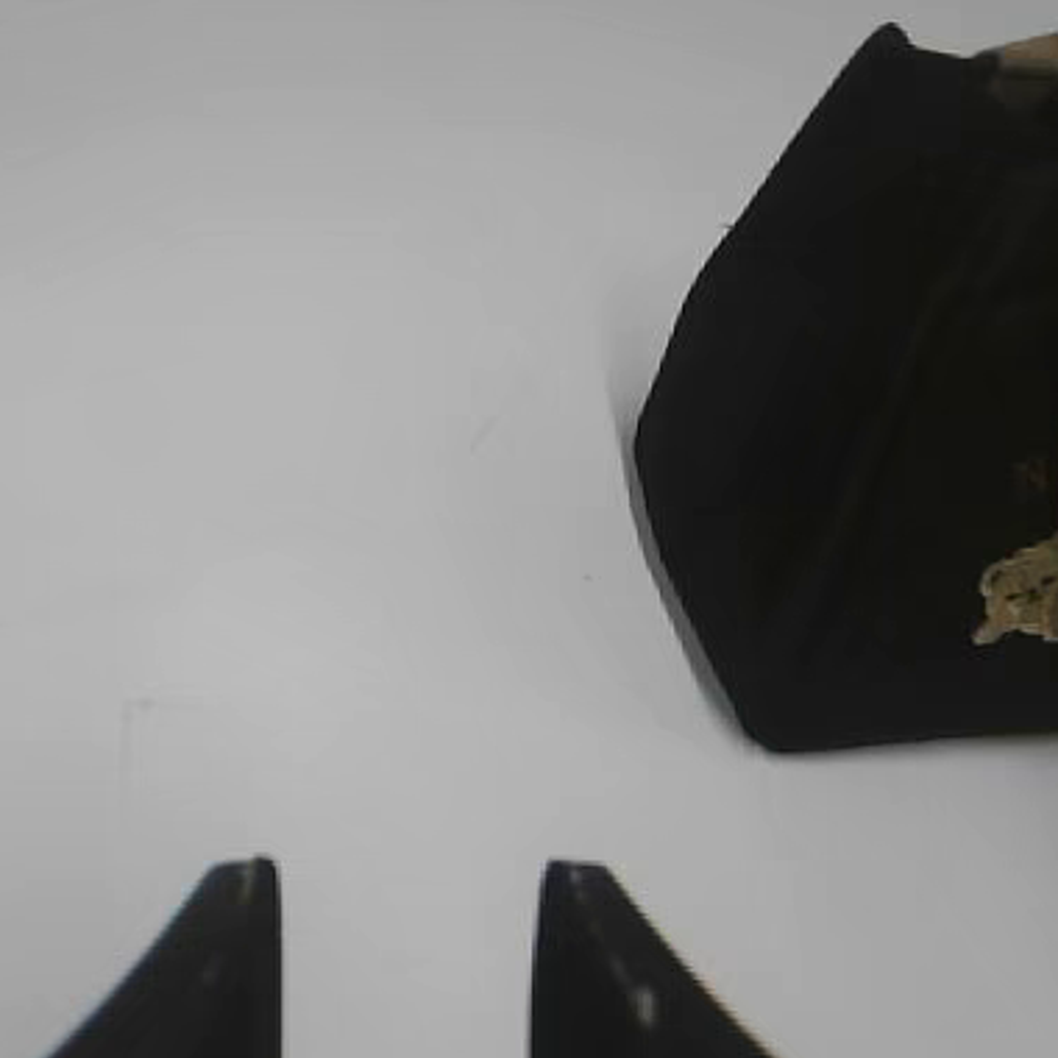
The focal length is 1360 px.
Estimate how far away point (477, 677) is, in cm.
47.1
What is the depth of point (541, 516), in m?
0.526
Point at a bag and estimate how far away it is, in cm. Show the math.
Location: (953, 435)
Endpoints: (953, 57), (953, 736)
Span in the image = 736 - 57 = 679 px
Physical span ≈ 20.9 cm
Distance from the camera = focal length * physical span / span in the image = 1360 * 20.9 / 679 = 41.9 cm
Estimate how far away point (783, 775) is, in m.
0.447
